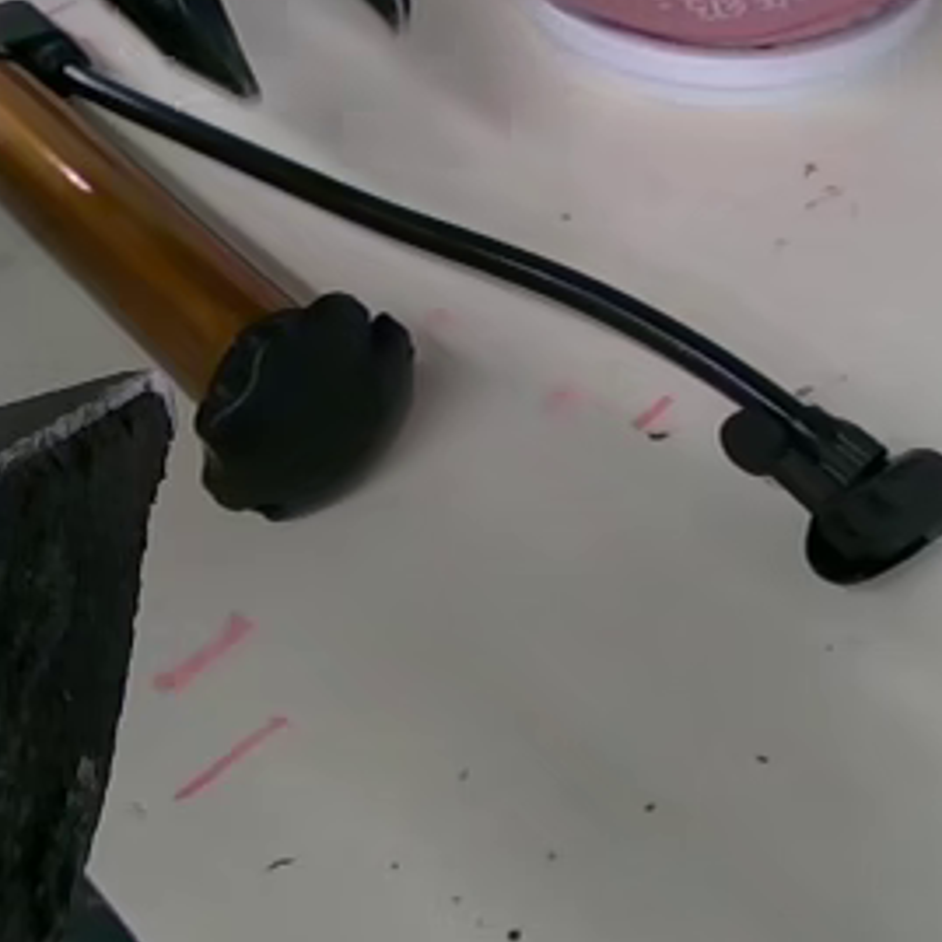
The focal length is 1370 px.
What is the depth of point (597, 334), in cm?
29.7
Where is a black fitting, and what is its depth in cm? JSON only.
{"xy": [880, 509], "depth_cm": 24.4}
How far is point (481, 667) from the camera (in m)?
0.244
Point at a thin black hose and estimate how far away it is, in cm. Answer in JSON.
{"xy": [523, 267], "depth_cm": 30.7}
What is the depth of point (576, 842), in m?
0.222
